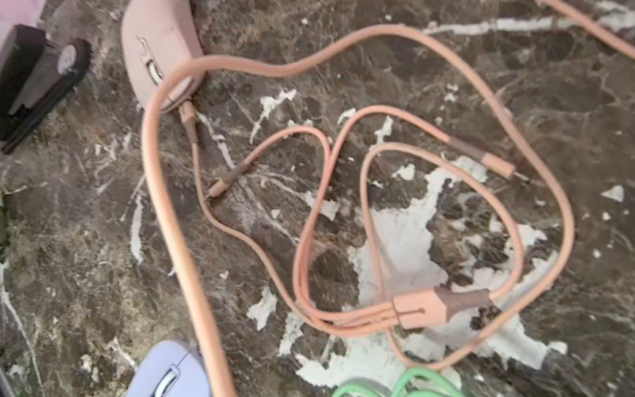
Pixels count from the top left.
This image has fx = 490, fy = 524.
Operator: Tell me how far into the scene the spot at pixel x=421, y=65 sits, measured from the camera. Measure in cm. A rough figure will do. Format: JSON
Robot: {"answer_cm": 26}
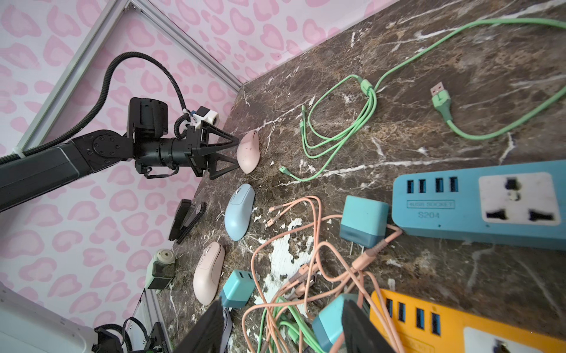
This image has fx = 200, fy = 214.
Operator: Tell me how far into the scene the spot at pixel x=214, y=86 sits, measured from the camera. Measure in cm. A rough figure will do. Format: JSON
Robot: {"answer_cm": 77}
